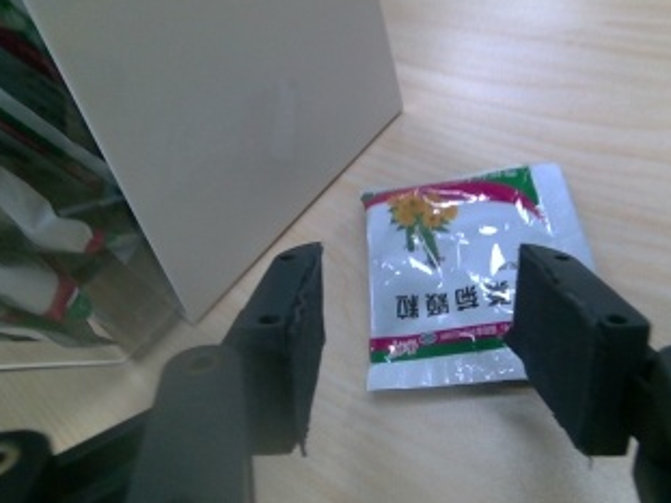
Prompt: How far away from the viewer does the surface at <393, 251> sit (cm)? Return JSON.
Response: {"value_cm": 14.8}

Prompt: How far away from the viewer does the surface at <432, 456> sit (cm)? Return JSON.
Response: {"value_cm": 12.1}

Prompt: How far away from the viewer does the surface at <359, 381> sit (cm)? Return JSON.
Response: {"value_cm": 13.9}

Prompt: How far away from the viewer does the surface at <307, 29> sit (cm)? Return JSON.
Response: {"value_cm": 15.2}

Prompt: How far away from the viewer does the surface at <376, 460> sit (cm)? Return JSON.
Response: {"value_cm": 12.5}

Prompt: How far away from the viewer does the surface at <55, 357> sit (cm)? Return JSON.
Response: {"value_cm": 15.1}

